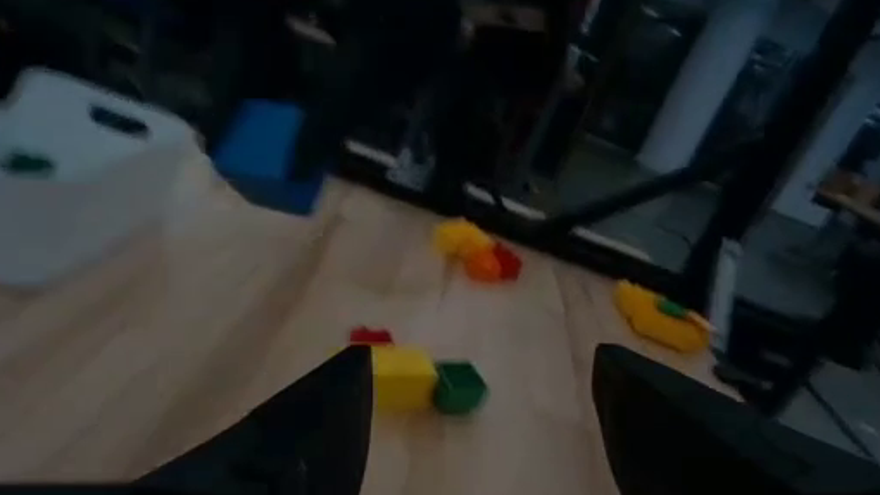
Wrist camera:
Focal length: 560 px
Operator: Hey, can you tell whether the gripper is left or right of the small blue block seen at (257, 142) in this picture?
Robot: right
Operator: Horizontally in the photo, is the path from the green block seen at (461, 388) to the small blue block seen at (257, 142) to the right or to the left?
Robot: left
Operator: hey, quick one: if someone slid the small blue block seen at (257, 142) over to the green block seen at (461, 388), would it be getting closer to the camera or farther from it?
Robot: farther
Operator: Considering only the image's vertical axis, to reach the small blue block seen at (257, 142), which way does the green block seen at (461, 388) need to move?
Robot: up
